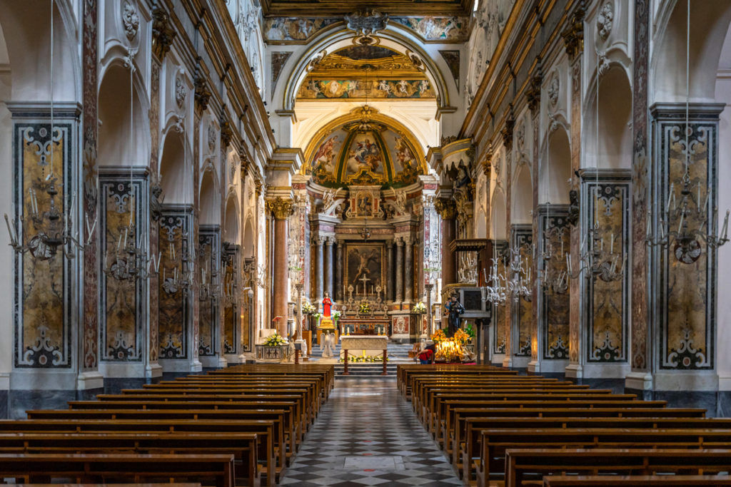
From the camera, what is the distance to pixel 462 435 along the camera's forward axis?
26.0 ft

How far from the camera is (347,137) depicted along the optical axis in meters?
38.3

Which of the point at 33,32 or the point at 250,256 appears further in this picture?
the point at 250,256

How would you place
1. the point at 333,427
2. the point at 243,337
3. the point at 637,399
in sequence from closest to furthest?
1. the point at 637,399
2. the point at 333,427
3. the point at 243,337

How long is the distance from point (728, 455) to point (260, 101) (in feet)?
71.7

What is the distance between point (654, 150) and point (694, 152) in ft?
1.39

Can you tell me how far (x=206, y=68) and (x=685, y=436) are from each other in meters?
13.8

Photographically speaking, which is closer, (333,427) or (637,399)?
(637,399)

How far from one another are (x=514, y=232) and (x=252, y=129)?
9.76 m

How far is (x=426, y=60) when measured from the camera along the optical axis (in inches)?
1085

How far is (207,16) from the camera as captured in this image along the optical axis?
16.6 m

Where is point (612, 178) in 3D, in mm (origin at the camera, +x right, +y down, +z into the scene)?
(3803, -999, 12289)

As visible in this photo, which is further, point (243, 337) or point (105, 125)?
point (243, 337)

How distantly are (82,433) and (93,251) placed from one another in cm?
418

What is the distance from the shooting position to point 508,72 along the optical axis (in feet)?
62.2

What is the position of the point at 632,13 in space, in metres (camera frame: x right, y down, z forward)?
(3.44, -2.97, 10.30)

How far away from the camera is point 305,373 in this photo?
1438cm

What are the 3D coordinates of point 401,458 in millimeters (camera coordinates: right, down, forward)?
(388, 2315, 8609)

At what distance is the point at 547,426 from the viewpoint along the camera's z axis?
6.55 metres

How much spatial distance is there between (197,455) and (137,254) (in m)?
6.30

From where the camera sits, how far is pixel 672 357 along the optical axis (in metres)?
8.95

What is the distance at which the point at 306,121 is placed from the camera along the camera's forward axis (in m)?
34.4

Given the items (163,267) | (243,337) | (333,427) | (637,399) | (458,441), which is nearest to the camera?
(458,441)
